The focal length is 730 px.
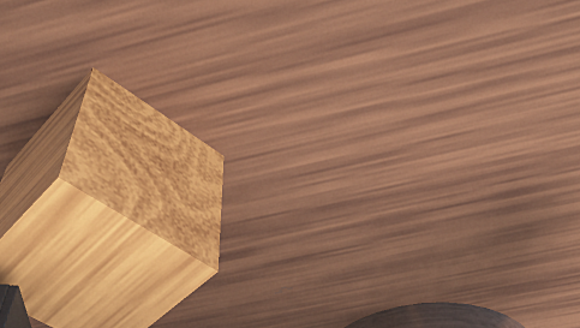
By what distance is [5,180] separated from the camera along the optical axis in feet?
0.441

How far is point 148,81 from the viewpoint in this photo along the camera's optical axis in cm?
13.0

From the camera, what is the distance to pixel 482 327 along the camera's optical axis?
166mm

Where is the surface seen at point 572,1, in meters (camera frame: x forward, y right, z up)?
(0.124, 0.047, 0.027)

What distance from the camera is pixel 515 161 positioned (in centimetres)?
14.5

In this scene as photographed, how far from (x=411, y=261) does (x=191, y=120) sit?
0.060m

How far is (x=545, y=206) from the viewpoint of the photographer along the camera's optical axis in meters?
0.153

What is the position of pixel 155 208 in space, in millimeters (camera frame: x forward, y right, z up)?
(117, -22, -7)

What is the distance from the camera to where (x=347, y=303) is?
171 millimetres

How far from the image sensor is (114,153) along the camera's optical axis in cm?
11.8

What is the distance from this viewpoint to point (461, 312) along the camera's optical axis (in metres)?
0.169
